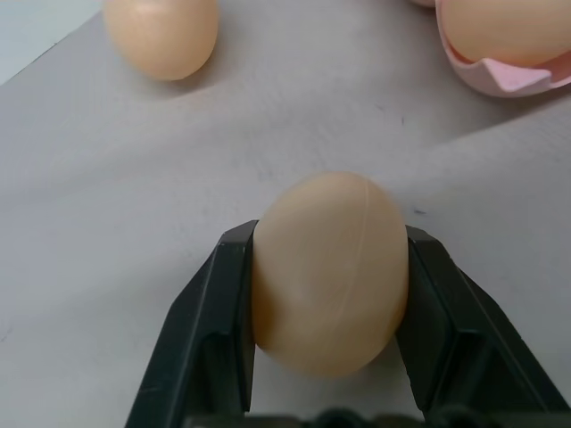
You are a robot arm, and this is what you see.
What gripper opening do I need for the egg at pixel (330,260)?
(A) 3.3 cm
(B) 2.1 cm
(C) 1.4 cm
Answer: (A)
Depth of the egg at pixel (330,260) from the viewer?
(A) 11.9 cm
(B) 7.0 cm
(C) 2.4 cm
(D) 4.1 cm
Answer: (B)
